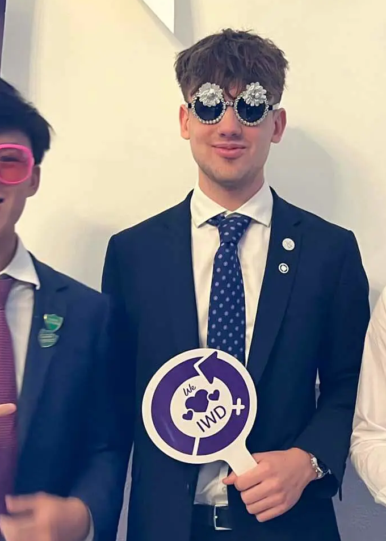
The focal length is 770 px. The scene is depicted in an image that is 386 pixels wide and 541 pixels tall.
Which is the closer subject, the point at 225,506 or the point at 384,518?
the point at 225,506

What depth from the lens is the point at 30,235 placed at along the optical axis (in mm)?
1901

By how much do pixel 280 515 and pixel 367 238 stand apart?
766 mm

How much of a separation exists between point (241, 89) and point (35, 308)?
537mm

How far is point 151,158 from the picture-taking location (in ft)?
6.17

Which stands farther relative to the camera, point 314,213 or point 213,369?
point 314,213

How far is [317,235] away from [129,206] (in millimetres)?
573

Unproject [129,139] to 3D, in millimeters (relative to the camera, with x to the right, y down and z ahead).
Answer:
(-150, -313, 1883)

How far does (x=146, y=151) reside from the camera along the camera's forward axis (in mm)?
1882

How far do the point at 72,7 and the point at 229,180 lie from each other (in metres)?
0.74

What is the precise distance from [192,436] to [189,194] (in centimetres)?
55

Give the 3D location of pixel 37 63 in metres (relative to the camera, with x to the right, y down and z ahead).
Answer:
(-0.37, -0.49, 1.90)

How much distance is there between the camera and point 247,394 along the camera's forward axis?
1.32 metres

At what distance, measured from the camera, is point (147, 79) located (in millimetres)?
1883

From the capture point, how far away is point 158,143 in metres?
1.88

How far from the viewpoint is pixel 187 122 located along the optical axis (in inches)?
57.3

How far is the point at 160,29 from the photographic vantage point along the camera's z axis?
1.88m

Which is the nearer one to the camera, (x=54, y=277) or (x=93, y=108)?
(x=54, y=277)

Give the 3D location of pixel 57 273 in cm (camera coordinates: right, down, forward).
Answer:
(-24, 1, 142)

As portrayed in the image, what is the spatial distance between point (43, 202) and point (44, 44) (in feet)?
1.24

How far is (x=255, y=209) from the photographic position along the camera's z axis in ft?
4.84
